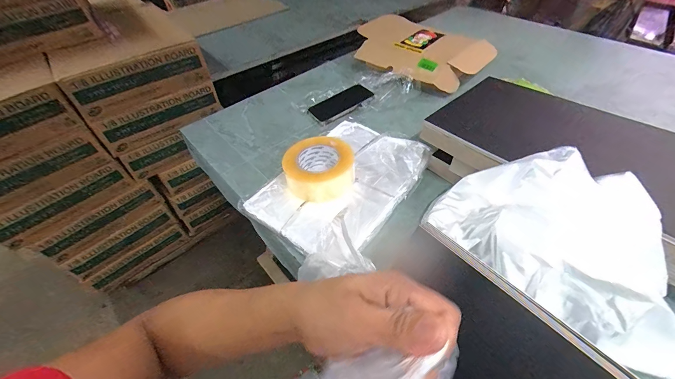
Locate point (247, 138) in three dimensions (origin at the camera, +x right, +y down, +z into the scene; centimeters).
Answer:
(-22.1, -12.7, 74.0)

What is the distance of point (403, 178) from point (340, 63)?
535 mm

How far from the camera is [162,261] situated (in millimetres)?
1514

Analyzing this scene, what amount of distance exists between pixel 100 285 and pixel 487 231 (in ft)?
5.45

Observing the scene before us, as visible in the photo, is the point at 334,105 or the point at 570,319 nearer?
the point at 570,319

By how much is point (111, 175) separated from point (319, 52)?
113.9 centimetres

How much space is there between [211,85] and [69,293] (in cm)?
110.6

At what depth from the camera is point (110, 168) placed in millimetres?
1142

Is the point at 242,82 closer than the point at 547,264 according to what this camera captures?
No

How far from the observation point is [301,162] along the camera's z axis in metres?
0.60

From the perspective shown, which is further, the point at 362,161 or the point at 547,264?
the point at 362,161

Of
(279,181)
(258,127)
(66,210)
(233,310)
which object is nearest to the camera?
(233,310)

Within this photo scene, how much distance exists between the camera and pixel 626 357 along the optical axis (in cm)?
34.5

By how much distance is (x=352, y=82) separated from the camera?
2.741 ft

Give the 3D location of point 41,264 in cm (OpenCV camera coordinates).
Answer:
(-116.9, 29.6, 118.4)

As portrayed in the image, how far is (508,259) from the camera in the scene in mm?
373

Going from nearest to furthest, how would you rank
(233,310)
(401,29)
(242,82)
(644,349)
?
1. (233,310)
2. (644,349)
3. (401,29)
4. (242,82)

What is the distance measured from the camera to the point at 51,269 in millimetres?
1213

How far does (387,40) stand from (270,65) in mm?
810

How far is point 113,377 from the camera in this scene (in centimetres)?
24.8

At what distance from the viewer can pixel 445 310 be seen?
0.17m

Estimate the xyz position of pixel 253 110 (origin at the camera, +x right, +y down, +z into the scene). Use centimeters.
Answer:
(-22.7, -21.5, 81.3)

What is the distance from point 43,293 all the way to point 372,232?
1539 mm
